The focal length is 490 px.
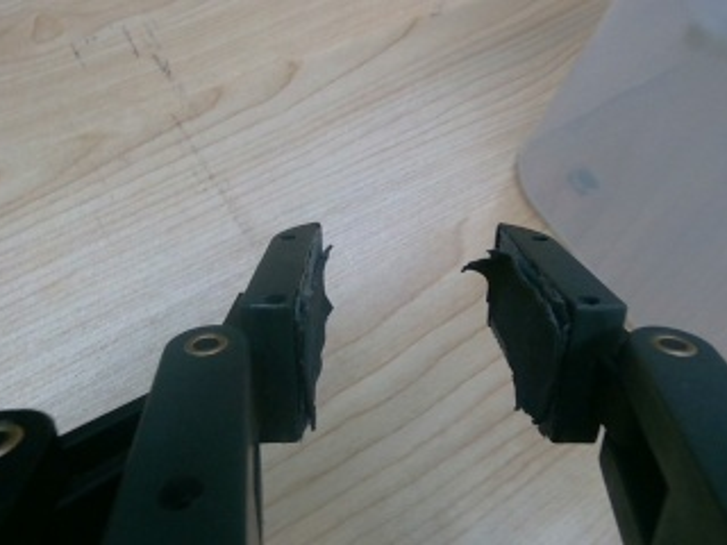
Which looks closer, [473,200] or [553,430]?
[553,430]

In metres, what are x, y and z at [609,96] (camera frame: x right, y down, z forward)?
(0.073, -0.052, 0.144)

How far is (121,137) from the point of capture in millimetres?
182

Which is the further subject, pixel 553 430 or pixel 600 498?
pixel 600 498

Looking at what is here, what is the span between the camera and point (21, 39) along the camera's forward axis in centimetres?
19.5

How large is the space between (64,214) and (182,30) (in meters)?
0.094

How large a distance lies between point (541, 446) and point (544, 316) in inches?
3.38

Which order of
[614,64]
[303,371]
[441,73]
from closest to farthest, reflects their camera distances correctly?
[303,371] < [614,64] < [441,73]

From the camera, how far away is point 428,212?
183mm

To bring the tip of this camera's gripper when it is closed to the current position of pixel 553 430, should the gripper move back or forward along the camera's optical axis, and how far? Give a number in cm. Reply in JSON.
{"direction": "back", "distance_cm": 2.2}

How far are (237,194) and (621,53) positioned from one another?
5.06 inches

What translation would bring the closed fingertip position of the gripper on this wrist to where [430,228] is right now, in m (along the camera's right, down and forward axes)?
(0.018, -0.012, 0.073)

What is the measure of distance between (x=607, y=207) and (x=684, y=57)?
5.6 cm

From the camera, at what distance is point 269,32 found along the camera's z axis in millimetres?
211

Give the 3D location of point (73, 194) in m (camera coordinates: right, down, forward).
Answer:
(-0.100, -0.027, 0.171)

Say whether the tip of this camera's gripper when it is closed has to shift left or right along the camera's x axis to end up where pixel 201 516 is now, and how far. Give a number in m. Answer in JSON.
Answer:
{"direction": "left", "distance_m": 0.023}

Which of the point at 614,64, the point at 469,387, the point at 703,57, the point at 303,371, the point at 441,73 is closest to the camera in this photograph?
the point at 303,371

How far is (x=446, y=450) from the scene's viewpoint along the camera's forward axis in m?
0.149

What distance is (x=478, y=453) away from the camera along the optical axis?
15.0 cm

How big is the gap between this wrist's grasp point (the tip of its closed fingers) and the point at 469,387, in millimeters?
71

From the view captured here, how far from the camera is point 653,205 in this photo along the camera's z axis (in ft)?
0.489

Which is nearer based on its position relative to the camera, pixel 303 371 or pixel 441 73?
pixel 303 371

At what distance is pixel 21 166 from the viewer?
17.3 cm

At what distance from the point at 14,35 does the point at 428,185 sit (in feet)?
0.567

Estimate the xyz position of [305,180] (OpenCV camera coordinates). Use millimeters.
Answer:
(-21, -34, 183)

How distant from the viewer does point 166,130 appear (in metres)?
0.185
